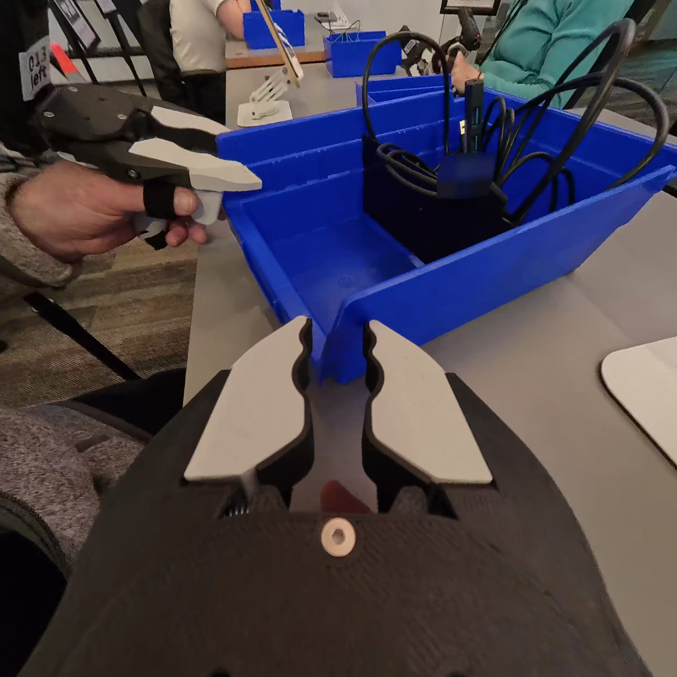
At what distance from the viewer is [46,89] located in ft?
0.642

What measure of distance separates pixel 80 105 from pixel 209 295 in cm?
15.5

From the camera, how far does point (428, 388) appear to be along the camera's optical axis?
8.8cm

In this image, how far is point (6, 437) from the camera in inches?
7.37

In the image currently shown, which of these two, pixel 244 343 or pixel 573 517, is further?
pixel 244 343

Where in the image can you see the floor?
[91, 329]

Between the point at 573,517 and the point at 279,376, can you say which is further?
the point at 279,376

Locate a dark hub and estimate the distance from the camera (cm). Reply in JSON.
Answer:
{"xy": [474, 116], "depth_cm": 21.2}

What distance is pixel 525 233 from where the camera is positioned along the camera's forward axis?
15.6 centimetres

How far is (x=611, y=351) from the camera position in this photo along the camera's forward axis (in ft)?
0.725

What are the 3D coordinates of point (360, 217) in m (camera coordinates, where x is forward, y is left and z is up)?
(0.331, -0.026, 0.141)

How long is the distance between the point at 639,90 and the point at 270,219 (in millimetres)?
292

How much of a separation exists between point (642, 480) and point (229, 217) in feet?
1.090

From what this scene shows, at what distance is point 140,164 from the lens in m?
0.197

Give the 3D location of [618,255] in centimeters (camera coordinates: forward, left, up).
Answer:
(29.0, -28.6, 8.5)

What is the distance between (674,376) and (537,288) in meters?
0.109

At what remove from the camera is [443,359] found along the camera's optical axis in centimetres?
21.9

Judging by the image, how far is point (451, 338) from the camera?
231 mm

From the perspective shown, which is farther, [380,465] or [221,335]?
[221,335]
